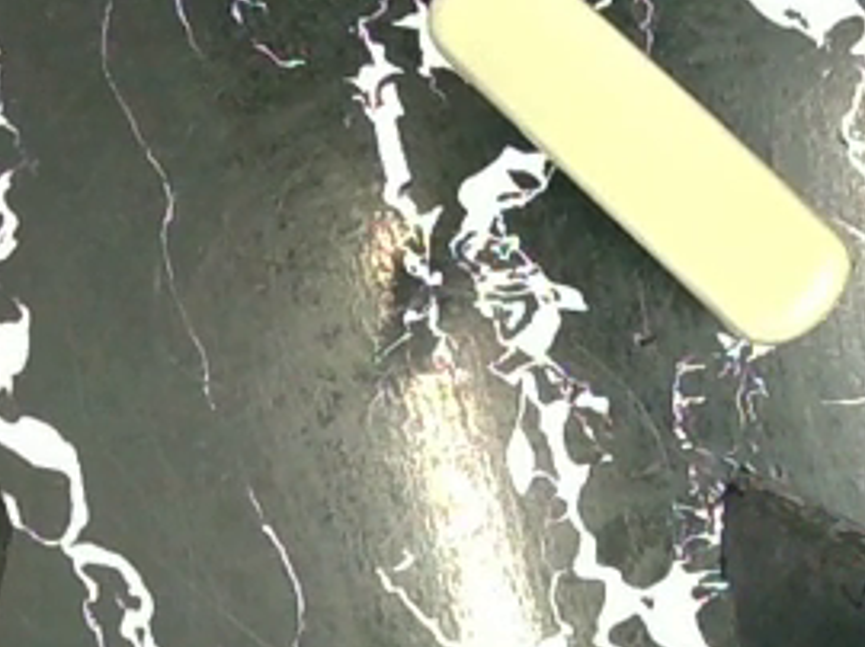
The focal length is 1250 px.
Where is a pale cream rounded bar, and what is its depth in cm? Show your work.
Location: (667, 171)
Endpoints: (591, 193), (685, 93)
Size in the image = √((685 − 591)² + (193 − 93)²) = 137 px
True size ≈ 2.7 cm
Distance = focal length × true size / size in the image = 1250 × 2.7 / 137 = 24.6 cm
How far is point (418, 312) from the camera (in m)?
0.312
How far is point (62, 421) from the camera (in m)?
0.332
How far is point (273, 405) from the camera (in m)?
0.322
